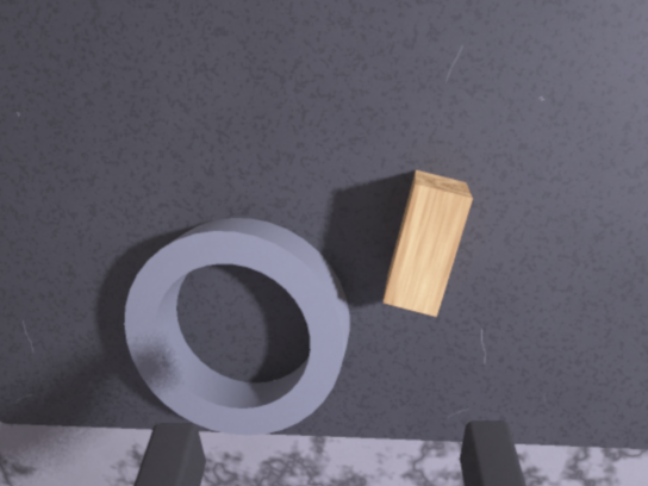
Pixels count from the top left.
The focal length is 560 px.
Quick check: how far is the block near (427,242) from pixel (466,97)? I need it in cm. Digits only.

6.8

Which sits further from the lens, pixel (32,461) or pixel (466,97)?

pixel (32,461)

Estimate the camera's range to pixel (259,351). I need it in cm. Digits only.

29.5

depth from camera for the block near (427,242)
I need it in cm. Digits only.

22.7

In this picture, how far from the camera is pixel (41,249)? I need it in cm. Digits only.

29.8

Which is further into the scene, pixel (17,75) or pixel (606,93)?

pixel (17,75)

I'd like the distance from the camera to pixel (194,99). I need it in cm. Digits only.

26.1

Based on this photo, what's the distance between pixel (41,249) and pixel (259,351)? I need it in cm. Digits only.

12.5

